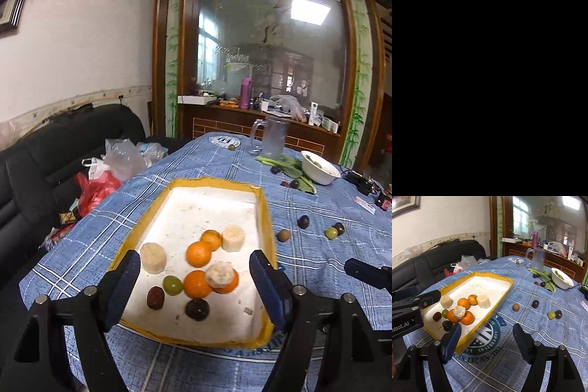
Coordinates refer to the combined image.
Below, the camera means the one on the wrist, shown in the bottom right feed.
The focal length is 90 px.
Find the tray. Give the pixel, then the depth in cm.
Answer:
(495, 276), 36.0 cm

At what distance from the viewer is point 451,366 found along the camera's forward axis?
0.134 meters

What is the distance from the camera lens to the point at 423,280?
2.610ft

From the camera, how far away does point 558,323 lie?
219 millimetres

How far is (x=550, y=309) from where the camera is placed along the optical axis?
0.867ft

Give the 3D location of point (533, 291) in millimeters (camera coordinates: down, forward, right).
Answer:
(-11, 339, 173)

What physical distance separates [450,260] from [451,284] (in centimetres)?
87.1

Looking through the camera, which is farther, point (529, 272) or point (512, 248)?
point (512, 248)

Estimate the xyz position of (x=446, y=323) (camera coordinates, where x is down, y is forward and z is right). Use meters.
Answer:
(0.071, 0.198, -0.105)

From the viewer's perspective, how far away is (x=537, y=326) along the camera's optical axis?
0.710ft

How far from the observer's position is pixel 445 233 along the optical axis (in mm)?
1005

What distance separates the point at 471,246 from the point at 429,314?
4.022 feet

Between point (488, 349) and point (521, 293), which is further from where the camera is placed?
point (521, 293)

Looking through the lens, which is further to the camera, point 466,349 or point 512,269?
point 512,269

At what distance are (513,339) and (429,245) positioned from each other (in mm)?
1349

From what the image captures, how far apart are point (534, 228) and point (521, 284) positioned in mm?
3900

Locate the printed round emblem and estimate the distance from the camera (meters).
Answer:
(488, 336), 0.200 meters

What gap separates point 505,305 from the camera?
0.934ft

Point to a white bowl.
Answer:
(562, 280)

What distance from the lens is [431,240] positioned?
0.901m
